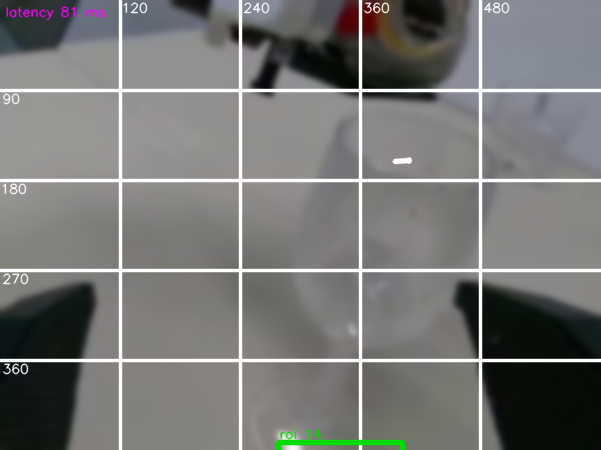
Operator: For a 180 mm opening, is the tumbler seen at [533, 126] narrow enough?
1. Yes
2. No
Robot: 1
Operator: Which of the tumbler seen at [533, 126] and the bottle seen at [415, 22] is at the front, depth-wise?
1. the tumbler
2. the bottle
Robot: 2
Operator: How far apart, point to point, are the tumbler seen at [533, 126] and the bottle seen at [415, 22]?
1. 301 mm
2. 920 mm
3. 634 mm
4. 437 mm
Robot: 4
